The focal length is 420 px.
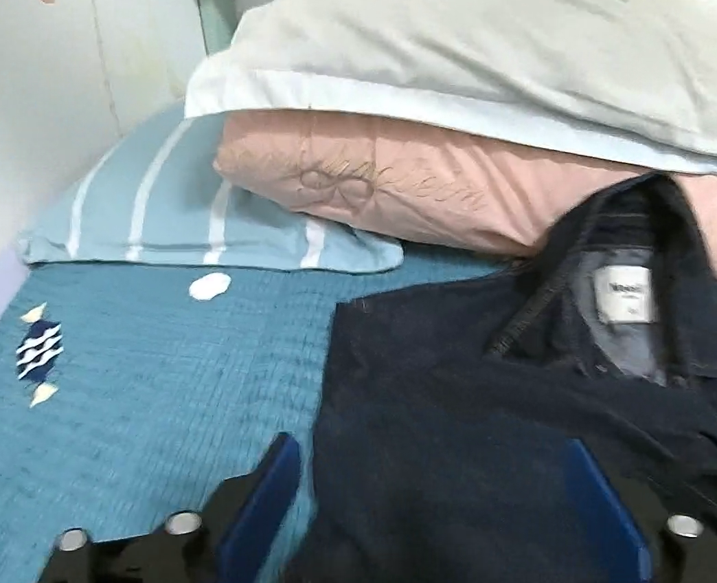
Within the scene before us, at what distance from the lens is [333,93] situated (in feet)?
0.996

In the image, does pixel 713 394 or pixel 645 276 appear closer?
pixel 713 394

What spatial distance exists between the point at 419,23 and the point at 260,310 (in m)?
0.268

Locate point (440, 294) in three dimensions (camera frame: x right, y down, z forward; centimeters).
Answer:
(6.4, 0.2, 32.8)

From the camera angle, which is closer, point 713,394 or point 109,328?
point 713,394

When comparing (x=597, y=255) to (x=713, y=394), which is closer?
(x=713, y=394)

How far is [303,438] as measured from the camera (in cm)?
25.5

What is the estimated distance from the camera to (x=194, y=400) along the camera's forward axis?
283 mm

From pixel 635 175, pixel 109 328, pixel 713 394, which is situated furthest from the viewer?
pixel 109 328

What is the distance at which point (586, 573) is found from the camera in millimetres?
165

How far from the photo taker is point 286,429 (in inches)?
10.25

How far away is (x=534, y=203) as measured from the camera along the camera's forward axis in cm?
31.5

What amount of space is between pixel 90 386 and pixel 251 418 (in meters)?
0.161

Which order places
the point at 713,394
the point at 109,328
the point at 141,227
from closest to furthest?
the point at 713,394 → the point at 109,328 → the point at 141,227

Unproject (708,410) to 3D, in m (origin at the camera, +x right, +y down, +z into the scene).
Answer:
(0.235, 0.078, 0.206)

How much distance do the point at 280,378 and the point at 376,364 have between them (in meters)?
0.069

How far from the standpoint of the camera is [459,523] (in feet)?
0.661

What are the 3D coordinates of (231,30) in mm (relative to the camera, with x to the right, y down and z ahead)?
(-325, -611, 830)

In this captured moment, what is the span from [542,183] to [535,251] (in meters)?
0.059

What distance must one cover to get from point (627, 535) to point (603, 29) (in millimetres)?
376

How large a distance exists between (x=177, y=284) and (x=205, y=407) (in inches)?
6.30

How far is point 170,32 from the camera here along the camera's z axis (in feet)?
2.231

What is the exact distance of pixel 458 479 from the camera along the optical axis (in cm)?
22.2
